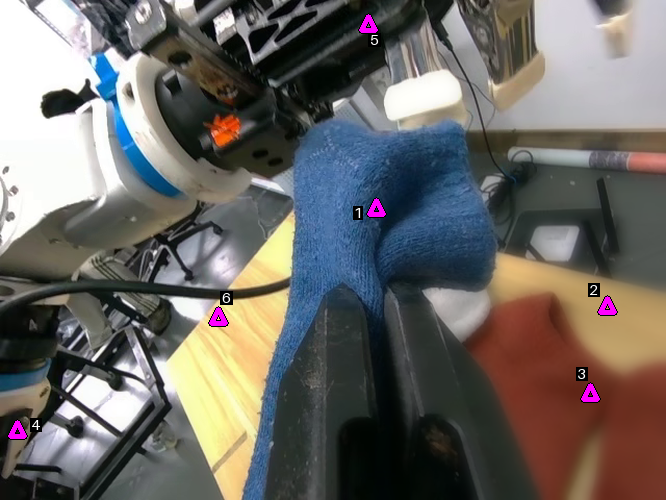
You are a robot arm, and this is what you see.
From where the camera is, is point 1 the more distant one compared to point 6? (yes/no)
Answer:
no
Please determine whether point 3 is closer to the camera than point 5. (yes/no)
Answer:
no
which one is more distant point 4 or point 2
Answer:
point 2
